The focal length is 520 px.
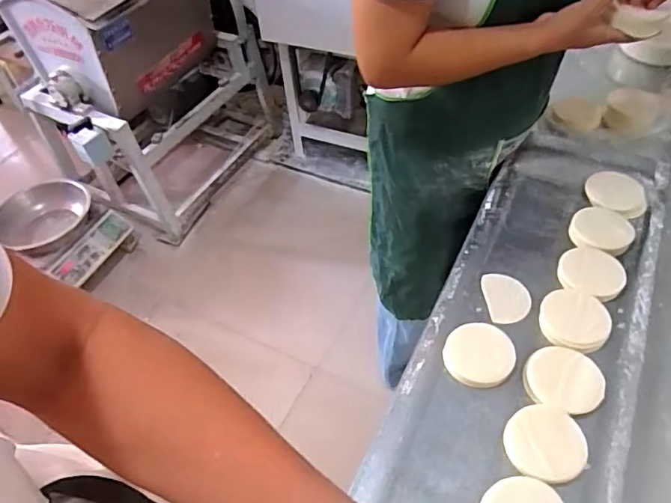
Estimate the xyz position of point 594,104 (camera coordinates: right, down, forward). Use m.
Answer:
(0.520, -0.295, 1.035)

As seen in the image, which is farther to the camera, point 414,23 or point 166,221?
point 166,221

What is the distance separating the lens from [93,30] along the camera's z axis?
1401mm

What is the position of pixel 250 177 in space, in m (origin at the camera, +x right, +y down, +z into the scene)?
(-0.382, -0.331, 2.320)

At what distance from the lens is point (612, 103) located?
40.51 inches

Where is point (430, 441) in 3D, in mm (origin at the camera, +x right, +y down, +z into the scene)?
(113, 228, 618)

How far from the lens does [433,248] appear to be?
40.87 inches

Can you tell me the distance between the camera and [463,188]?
0.95 metres

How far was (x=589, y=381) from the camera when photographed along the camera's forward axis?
0.63 meters

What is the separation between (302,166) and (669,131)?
1532 millimetres

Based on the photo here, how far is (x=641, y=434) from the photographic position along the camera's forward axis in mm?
619

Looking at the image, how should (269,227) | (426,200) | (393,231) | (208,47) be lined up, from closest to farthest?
(426,200), (393,231), (208,47), (269,227)

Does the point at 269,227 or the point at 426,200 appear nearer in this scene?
the point at 426,200

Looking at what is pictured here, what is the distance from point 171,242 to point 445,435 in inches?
64.48

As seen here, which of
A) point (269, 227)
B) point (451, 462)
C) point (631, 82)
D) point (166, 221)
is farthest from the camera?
point (269, 227)

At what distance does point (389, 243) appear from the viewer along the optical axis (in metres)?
1.10

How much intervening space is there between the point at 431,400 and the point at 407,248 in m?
0.46

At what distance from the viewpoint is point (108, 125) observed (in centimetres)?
163.6

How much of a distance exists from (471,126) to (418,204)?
180 millimetres

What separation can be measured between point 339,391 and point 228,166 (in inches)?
43.09

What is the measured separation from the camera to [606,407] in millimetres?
631

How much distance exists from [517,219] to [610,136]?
1.069 ft

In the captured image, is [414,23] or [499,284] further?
[499,284]
